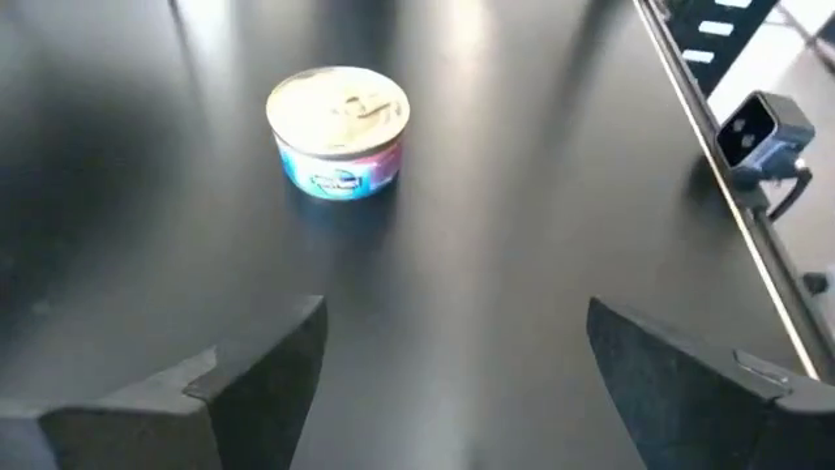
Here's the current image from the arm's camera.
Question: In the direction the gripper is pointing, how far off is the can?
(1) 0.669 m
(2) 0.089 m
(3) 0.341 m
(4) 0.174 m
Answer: 4

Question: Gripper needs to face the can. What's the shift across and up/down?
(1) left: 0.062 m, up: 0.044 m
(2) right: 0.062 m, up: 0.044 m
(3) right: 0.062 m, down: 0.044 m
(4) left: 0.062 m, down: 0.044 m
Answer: 1

